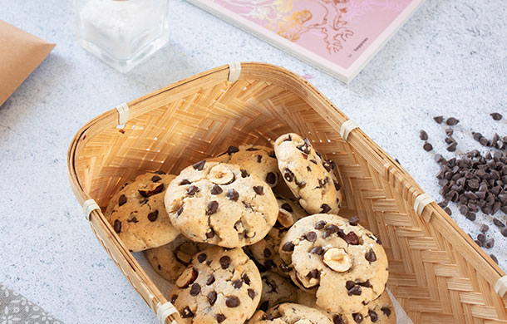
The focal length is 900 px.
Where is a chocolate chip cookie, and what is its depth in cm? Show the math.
Pixel: (221, 204)
Endpoints: (167, 193), (276, 216)
Apparent span = sqrt((276 - 167)^2 + (216 - 193)^2) = 111 px
True span: about 6.8 cm
Depth = focal length * true span / apparent span = 900 * 6.8 / 111 = 55.1 cm
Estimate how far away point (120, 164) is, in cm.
60.1
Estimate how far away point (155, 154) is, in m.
0.619
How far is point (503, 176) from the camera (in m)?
0.669
